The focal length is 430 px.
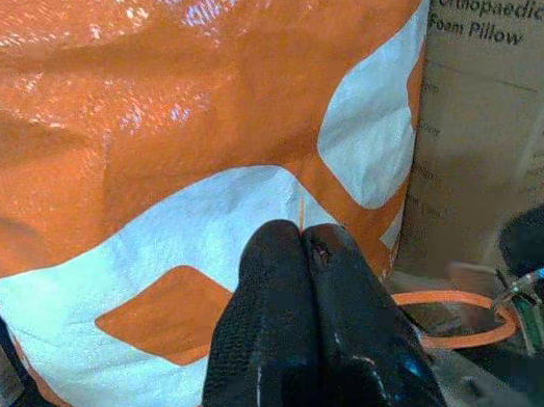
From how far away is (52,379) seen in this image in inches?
8.88

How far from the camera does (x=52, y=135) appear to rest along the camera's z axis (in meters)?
0.154

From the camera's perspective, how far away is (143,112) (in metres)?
0.159

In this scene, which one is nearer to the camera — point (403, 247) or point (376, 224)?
point (376, 224)

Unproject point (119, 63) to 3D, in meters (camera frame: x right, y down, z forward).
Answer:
(-0.055, -0.050, 0.151)

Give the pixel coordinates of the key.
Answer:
(528,311)

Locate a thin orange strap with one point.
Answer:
(457,320)

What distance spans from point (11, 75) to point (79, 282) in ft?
0.287

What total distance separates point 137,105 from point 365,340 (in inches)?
5.11

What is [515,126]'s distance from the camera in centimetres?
27.4

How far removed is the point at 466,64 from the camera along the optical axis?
28.8cm

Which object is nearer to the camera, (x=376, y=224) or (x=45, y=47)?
(x=45, y=47)

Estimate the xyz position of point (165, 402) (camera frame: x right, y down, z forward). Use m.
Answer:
(-0.060, 0.112, 0.233)

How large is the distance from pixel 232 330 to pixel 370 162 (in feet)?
0.690

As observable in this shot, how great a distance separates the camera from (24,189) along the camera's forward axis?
0.534 ft

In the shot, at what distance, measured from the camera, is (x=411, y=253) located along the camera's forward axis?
38.5 cm

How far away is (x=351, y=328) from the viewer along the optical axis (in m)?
0.061

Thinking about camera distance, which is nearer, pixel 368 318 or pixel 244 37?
pixel 368 318

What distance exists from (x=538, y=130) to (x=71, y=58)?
265 millimetres
